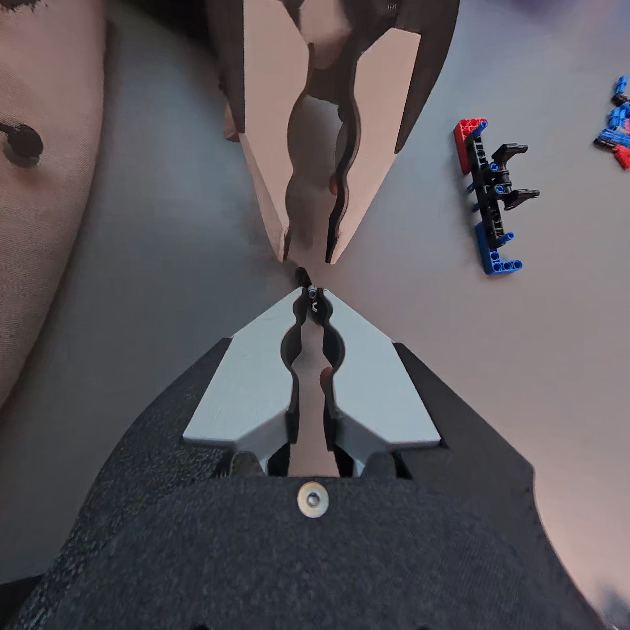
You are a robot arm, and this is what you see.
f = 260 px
Give me the depth of the spot at pixel (209, 113).
=> 186 mm
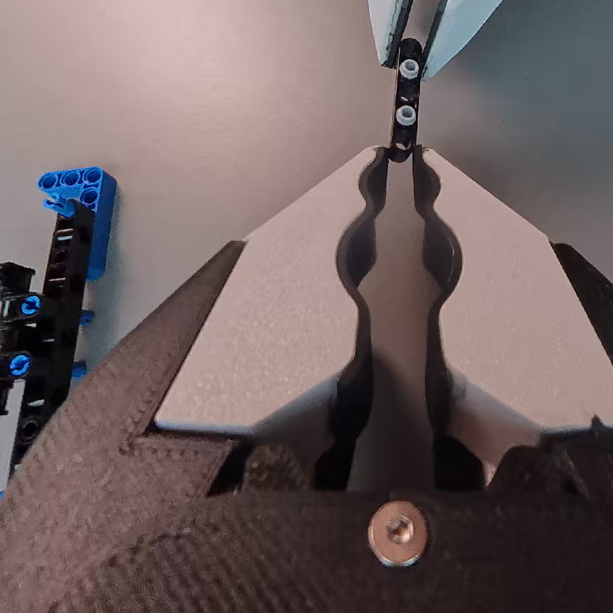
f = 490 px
Give me the depth of the spot at pixel (362, 467).
=> 151 mm
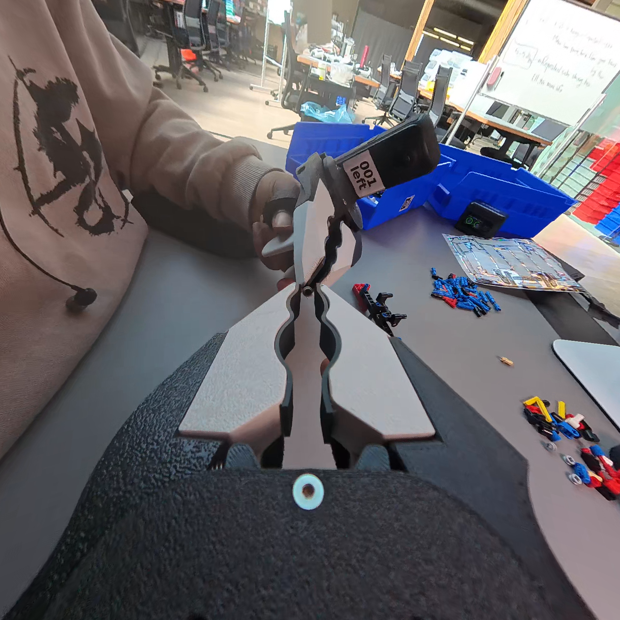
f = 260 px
Give me the depth of the spot at pixel (575, 259).
=> 2665 mm
